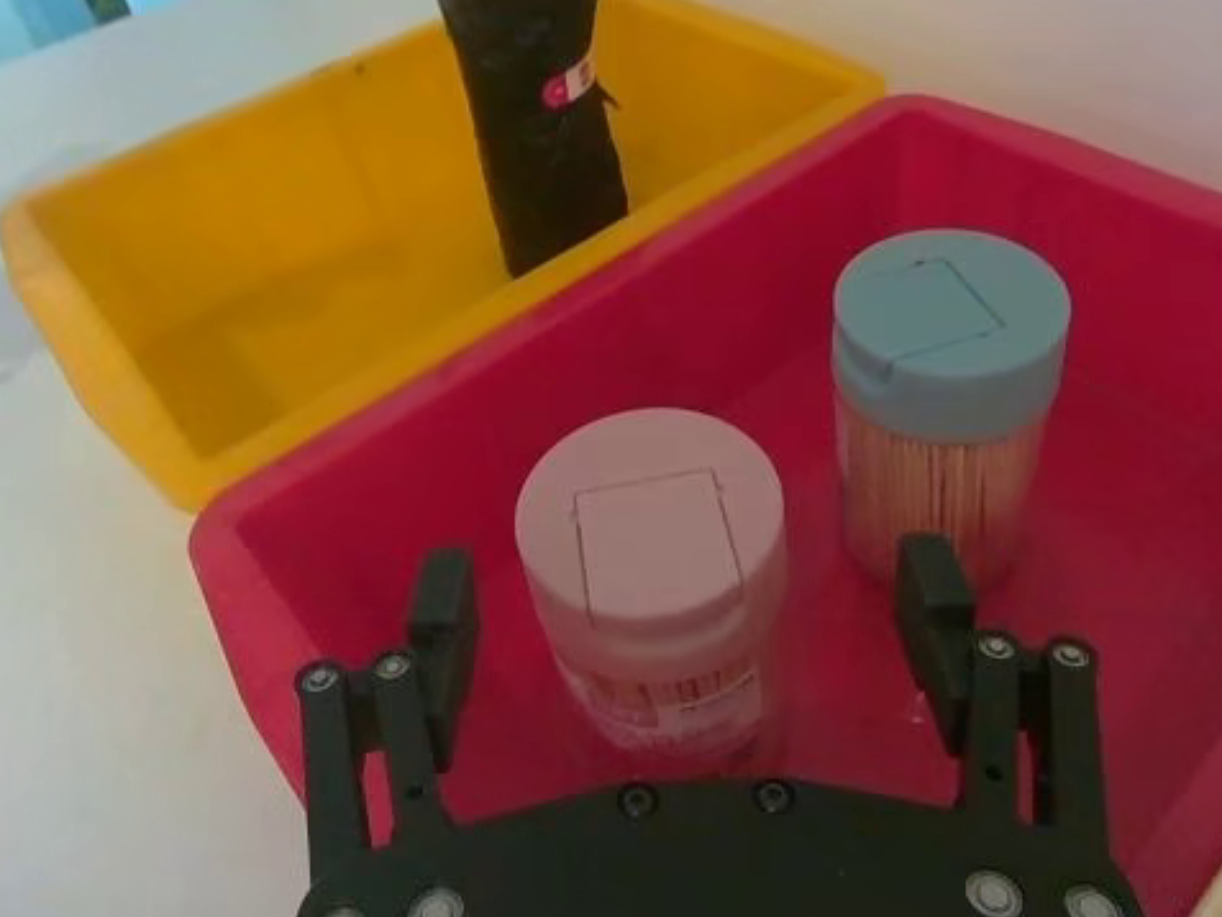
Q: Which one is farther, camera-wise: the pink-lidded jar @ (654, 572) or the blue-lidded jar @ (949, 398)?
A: blue-lidded jar
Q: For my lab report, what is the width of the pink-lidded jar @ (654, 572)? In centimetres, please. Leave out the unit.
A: 4.6
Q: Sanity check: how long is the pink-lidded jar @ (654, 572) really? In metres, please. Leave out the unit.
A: 0.066
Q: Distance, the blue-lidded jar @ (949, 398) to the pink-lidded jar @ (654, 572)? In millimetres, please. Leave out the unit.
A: 73
